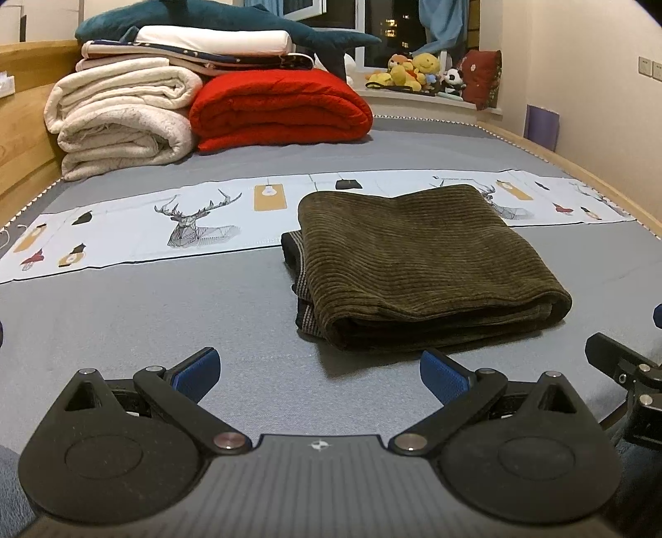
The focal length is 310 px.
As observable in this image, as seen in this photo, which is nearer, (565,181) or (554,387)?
(554,387)

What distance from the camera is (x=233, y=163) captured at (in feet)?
2.602

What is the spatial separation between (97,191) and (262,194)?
0.545 m

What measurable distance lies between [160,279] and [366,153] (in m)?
0.707

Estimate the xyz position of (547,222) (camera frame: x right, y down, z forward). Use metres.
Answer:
(0.499, -0.122, 0.543)

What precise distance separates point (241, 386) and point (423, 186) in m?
0.585

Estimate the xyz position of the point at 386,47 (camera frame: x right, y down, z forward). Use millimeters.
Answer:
(506, -1799, 1890)

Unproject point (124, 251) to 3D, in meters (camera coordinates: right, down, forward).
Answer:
(-0.335, -0.043, 0.444)

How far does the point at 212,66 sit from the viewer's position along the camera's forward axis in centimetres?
81.0

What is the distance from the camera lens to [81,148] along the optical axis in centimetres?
75.4

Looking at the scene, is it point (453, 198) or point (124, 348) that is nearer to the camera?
point (124, 348)

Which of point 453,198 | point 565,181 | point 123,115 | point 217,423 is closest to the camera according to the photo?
point 217,423

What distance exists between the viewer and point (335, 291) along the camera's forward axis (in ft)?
0.839

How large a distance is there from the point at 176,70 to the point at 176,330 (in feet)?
2.940

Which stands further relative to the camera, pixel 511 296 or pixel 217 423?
pixel 511 296

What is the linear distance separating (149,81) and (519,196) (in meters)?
1.154

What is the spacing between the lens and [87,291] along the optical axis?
14.10 inches

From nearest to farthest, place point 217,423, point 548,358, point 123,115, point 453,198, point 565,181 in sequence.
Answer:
1. point 217,423
2. point 548,358
3. point 453,198
4. point 123,115
5. point 565,181

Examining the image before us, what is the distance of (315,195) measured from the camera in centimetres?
41.8

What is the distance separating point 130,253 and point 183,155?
0.560 m

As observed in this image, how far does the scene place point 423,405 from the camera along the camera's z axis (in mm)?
242

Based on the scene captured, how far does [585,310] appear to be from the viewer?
1.049ft

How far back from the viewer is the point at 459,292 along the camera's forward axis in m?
0.284
